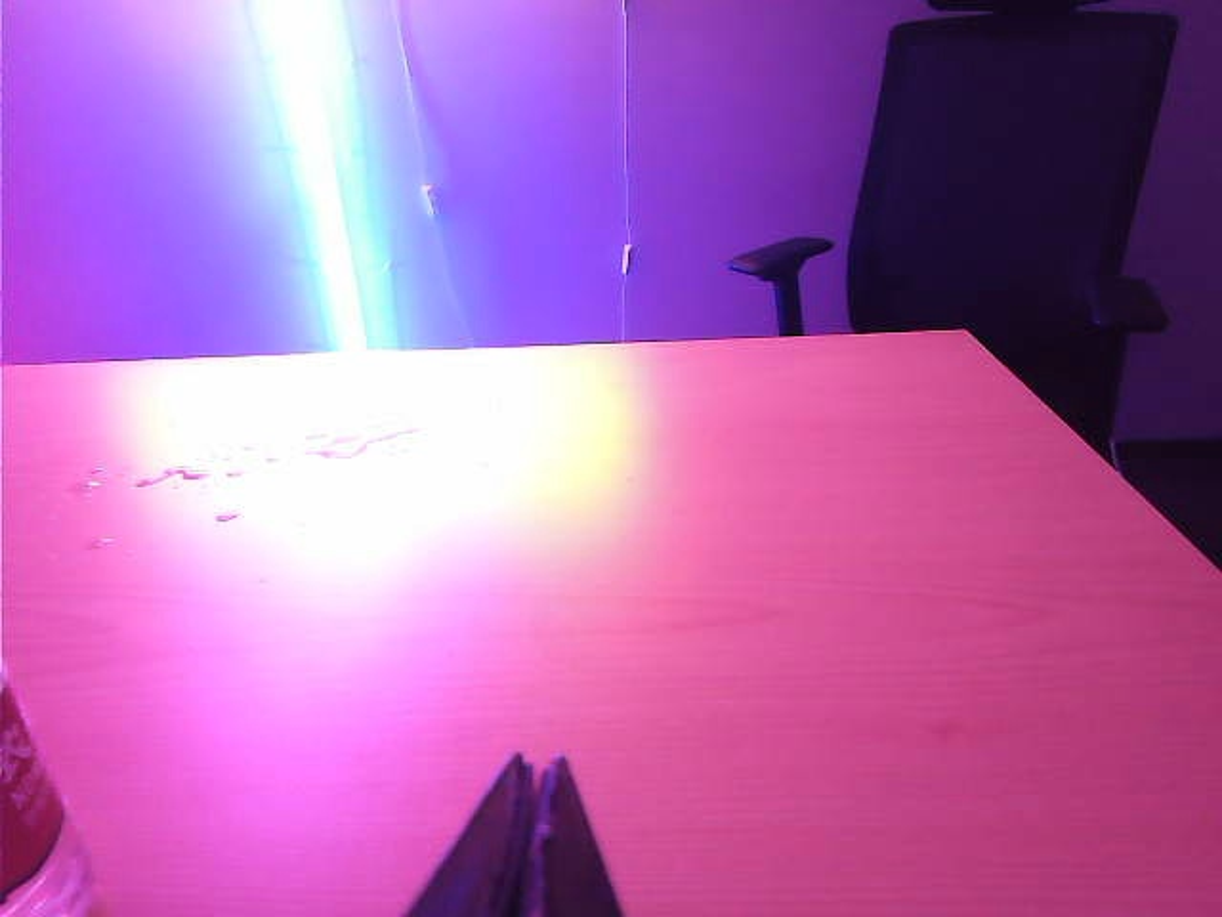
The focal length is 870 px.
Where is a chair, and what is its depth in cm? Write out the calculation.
Position in the image: (1012, 191)
Edges: (853, 218), (1128, 228)
Apparent span = sqrt((1128 - 853)**2 + (228 - 218)**2) = 275 px
Actual span ~ 45.2 cm
Distance from the camera = focal length * actual span / apparent span = 870 * 45.2 / 275 = 143.0 cm
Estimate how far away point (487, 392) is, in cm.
63.7
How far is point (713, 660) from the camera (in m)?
0.36
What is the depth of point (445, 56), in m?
1.70
